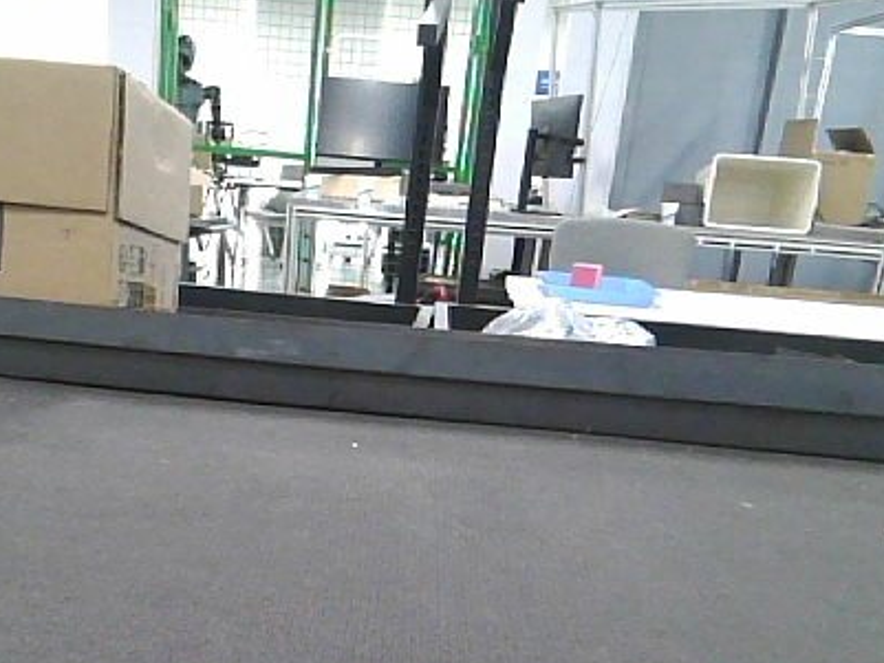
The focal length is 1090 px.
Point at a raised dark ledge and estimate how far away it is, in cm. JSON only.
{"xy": [490, 388], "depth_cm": 96.9}
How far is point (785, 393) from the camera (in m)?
0.935
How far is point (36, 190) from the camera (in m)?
1.004
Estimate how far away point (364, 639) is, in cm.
55.0
